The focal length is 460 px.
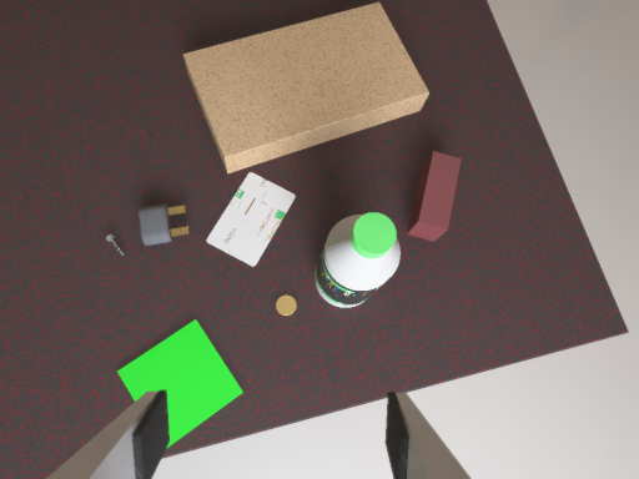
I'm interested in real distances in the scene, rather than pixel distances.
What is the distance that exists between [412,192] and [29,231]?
0.376 metres

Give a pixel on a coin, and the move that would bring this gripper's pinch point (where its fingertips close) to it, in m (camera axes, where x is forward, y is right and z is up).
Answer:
(286, 304), offset (0.301, -0.019, -0.012)

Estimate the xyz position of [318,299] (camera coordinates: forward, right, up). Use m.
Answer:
(0.436, -0.001, -0.058)

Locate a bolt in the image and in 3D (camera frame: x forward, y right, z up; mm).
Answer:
[111,238], at (429, -195, 1)

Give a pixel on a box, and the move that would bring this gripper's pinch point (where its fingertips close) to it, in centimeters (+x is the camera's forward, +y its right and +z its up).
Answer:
(303, 85), offset (33.8, -0.4, 20.7)

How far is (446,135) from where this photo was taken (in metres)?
0.506

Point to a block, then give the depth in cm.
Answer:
(434, 196), 43.9 cm

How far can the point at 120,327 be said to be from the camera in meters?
0.410

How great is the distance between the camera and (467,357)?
0.433 m

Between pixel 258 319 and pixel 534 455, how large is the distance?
3.375 ft

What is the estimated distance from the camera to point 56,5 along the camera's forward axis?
50.7 centimetres

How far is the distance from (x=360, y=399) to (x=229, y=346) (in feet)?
0.420

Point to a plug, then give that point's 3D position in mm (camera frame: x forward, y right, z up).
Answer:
[159, 223], at (424, -149, 14)

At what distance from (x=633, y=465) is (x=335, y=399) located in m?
1.150

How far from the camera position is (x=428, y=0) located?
22.15 inches

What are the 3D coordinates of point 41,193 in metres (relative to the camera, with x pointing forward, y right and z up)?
(0.440, -0.268, 0.044)

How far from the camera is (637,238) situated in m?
1.345

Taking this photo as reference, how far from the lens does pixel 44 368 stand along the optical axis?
394mm

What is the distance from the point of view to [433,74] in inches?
20.85

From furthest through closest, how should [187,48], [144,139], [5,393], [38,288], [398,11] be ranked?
[398,11] > [187,48] > [144,139] > [38,288] > [5,393]

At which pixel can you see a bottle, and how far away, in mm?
(357, 258), 328 mm

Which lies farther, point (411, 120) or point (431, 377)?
point (411, 120)

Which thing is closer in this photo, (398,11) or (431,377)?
(431,377)
